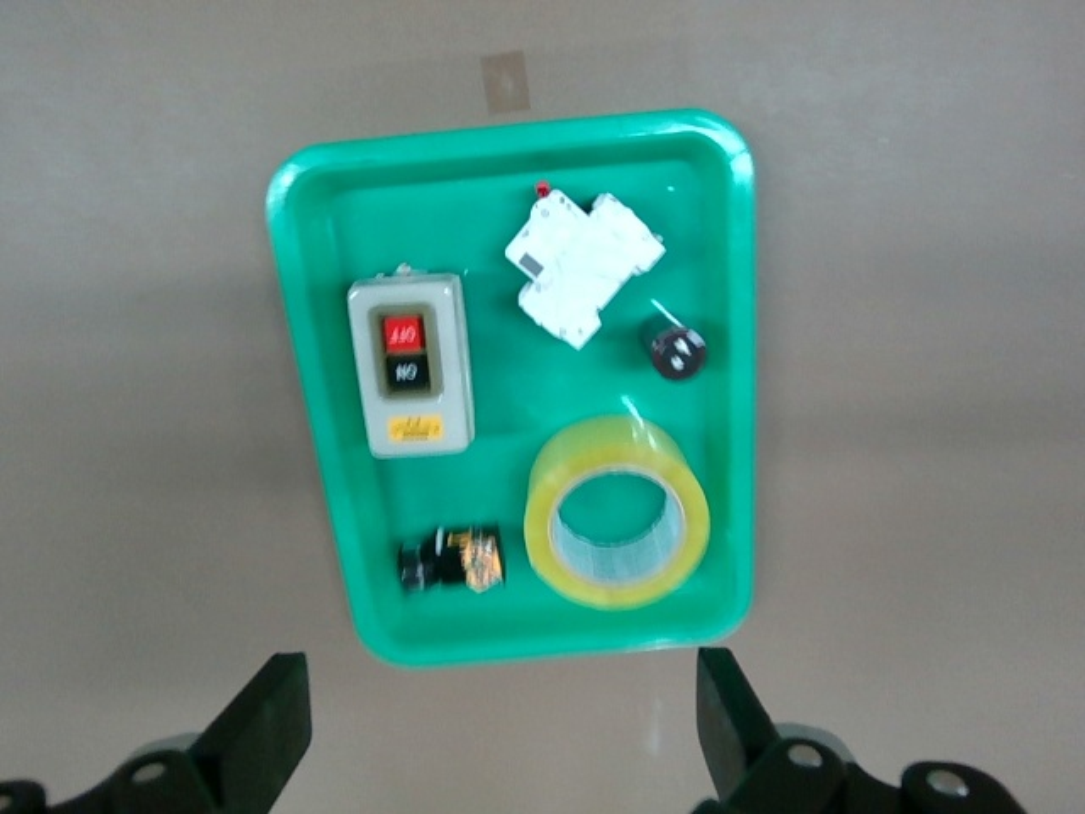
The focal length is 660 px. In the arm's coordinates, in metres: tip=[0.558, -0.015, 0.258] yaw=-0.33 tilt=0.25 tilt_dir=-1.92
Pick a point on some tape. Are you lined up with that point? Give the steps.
Tape: at (614, 514)
Where the gripper would land: (532, 376)
Gap right in the image ≈ 0.053 m
Gap up in the image ≈ -0.098 m
Image right, in the arm's axes = (cos(yaw), sin(yaw)) = (cos(-0.33), sin(-0.33)) = (0.946, -0.324)
Image up, in the arm's axes = (-sin(yaw), cos(yaw)) = (0.324, 0.946)
Move = gap right × image right + gap up × image up = 0.053 × (0.946, -0.324) + (-0.098) × (0.324, 0.946) = (0.018, -0.110) m
Target = tip + move = (0.558, -0.015) + (0.018, -0.110) = (0.576, -0.125) m
Distance to move = √(0.018² + (-0.110)²) = 0.111 m
Lined up (within 0.02 m)? 0.111 ≥ 0.02, so no
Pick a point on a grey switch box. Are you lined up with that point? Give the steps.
Grey switch box: at (407, 365)
Where the gripper would land: (532, 376)
Gap right in the image ≈ -0.065 m
Gap up in the image ≈ 0.023 m
Image right, in the arm's axes = (cos(yaw), sin(yaw)) = (cos(-0.33), sin(-0.33)) = (0.946, -0.324)
Image up, in the arm's axes = (-sin(yaw), cos(yaw)) = (0.324, 0.946)
Move = gap right × image right + gap up × image up = -0.065 × (0.946, -0.324) + 0.023 × (0.324, 0.946) = (-0.054, 0.043) m
Target = tip + move = (0.558, -0.015) + (-0.054, 0.043) = (0.504, 0.028) m
Distance to move = √((-0.054)² + 0.043²) = 0.069 m
Lined up (within 0.02 m)? 0.069 ≥ 0.02, so no
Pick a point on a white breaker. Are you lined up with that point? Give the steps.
White breaker: at (582, 267)
Where the gripper would land: (532, 376)
Gap right in the image ≈ 0.031 m
Gap up in the image ≈ 0.071 m
Image right, in the arm's axes = (cos(yaw), sin(yaw)) = (cos(-0.33), sin(-0.33)) = (0.946, -0.324)
Image up, in the arm's axes = (-sin(yaw), cos(yaw)) = (0.324, 0.946)
Move = gap right × image right + gap up × image up = 0.031 × (0.946, -0.324) + 0.071 × (0.324, 0.946) = (0.052, 0.057) m
Target = tip + move = (0.558, -0.015) + (0.052, 0.057) = (0.610, 0.042) m
Distance to move = √(0.052² + 0.057²) = 0.077 m
Lined up (within 0.02 m)? 0.077 ≥ 0.02, so no
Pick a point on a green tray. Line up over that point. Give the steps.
Green tray: at (321, 187)
Where the gripper would land: (532, 376)
Gap right in the image ≈ -0.112 m
Gap up in the image ≈ 0.115 m
Image right, in the arm's axes = (cos(yaw), sin(yaw)) = (cos(-0.33), sin(-0.33)) = (0.946, -0.324)
Image up, in the arm's axes = (-sin(yaw), cos(yaw)) = (0.324, 0.946)
Move = gap right × image right + gap up × image up = -0.112 × (0.946, -0.324) + 0.115 × (0.324, 0.946) = (-0.069, 0.145) m
Target = tip + move = (0.558, -0.015) + (-0.069, 0.145) = (0.489, 0.130) m
Distance to move = √((-0.069)² + 0.145²) = 0.161 m
Lined up before the move (within 0.02 m)? 0.161 ≥ 0.02, so no
